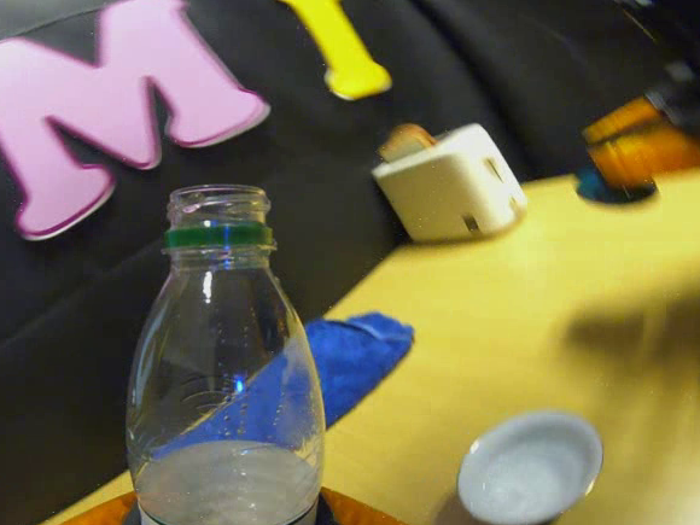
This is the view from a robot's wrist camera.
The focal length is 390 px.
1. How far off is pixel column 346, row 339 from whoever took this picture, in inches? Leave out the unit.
16.0
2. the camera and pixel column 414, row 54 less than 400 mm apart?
No
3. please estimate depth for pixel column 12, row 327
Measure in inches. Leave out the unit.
10.4
